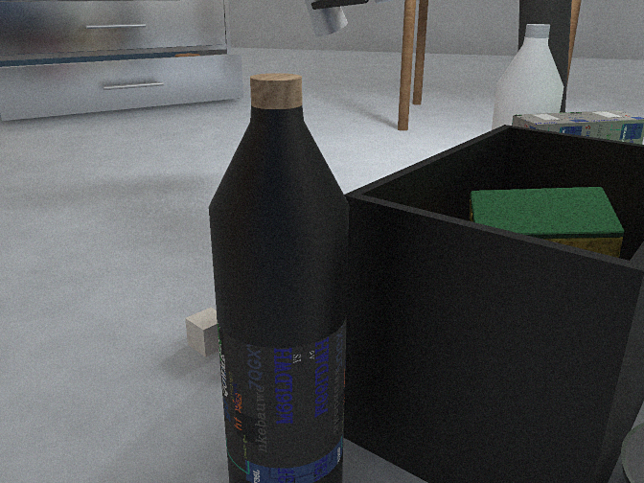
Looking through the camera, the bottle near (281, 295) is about 35.2 centimeters away.
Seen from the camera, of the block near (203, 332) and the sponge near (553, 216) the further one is the block.
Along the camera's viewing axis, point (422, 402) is 44.7 centimeters out.
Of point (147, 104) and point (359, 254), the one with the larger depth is point (147, 104).
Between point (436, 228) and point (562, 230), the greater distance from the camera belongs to point (562, 230).
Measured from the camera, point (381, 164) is 129.3 centimeters away.
